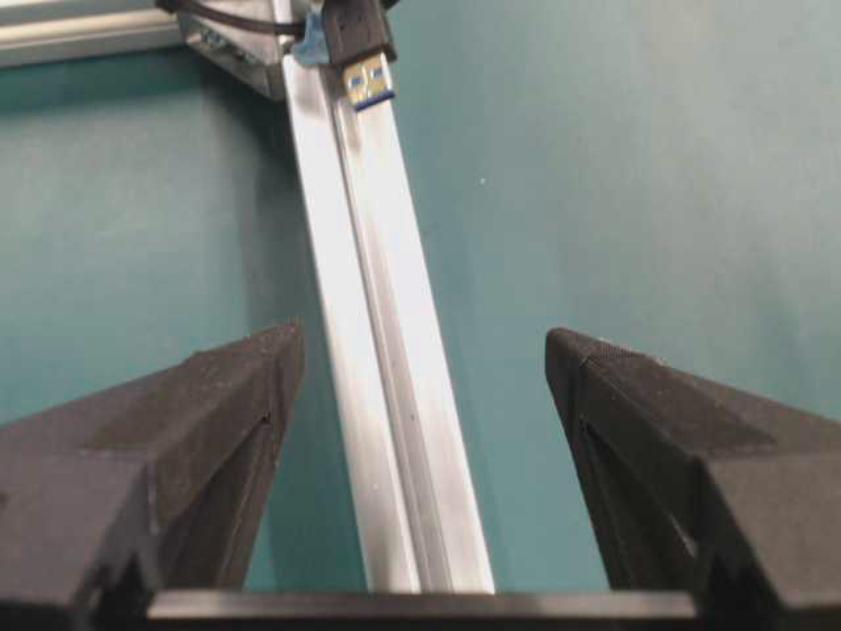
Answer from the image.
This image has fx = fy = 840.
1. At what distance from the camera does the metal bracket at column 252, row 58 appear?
25.5 cm.
